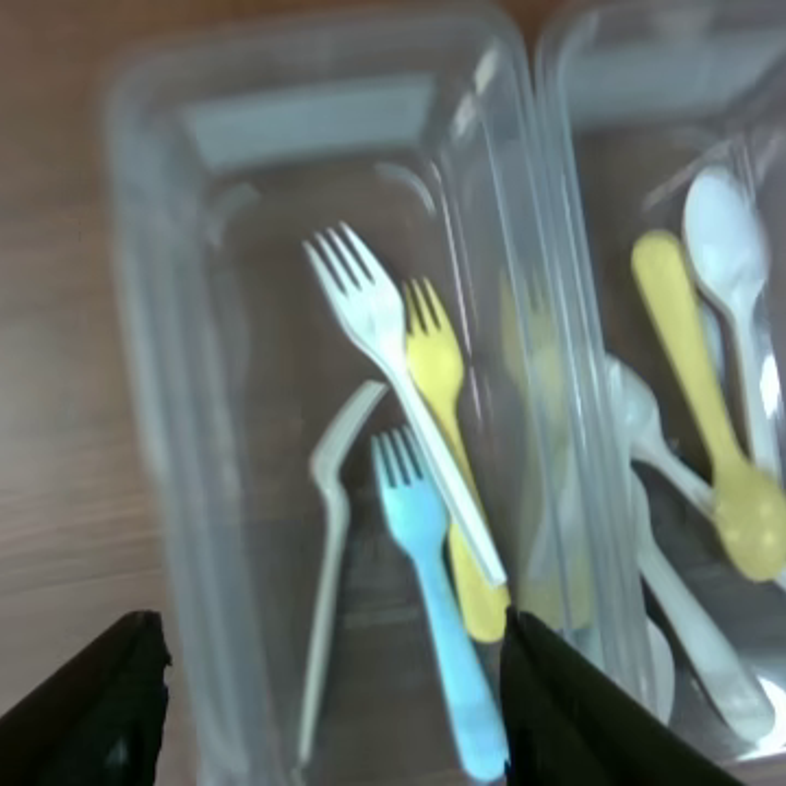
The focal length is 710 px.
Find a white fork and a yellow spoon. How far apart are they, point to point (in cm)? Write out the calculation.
White fork: at (363, 295), depth: about 31.1 cm
Yellow spoon: at (752, 503), depth: about 30.7 cm
Offset in the image plane: about 19.2 cm
Depth offset = 31.1 - 30.7 = 0.4 cm
Distance = sqrt(offset in the image plane^2 + depth offset^2) = sqrt(19.2^2 + 0.4^2) = 19.2 cm
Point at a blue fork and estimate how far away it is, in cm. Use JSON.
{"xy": [411, 501], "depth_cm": 31.8}
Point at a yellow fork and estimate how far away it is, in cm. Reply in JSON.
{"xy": [435, 356], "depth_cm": 31.0}
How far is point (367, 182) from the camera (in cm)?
32.0
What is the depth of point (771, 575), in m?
0.31
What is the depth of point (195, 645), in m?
0.32
